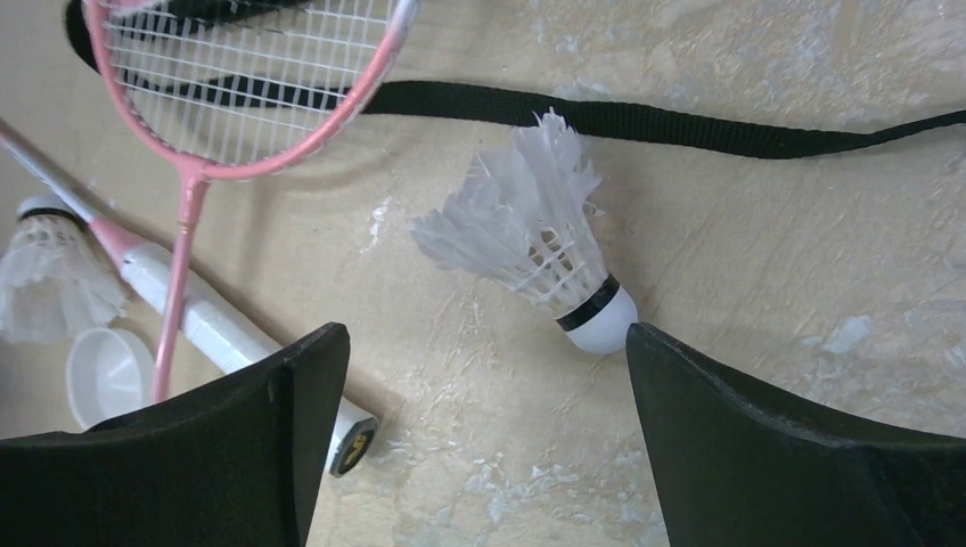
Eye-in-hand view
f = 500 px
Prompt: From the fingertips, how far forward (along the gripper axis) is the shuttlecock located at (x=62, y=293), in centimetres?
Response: I'd say 9.5 centimetres.

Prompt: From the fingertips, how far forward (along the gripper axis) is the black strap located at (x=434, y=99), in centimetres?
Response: I'd say 10.4 centimetres.

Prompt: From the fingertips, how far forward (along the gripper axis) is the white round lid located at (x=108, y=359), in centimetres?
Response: I'd say 6.4 centimetres.

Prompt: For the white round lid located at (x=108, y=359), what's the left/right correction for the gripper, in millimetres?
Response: It comes to 228 millimetres left.

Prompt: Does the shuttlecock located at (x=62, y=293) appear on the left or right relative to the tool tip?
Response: Left.

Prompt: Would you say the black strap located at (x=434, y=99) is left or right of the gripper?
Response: That's left.

